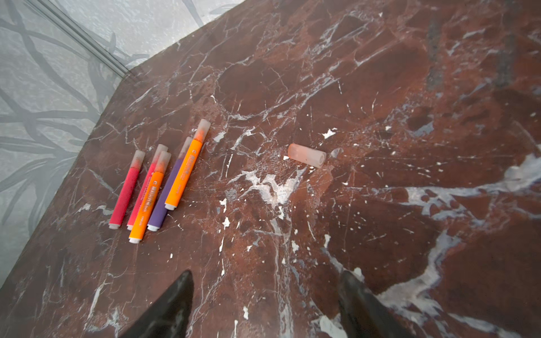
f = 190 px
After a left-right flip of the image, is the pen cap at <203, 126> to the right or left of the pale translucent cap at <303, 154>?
Right.

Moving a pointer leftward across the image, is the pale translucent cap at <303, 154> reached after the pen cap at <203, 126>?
No.

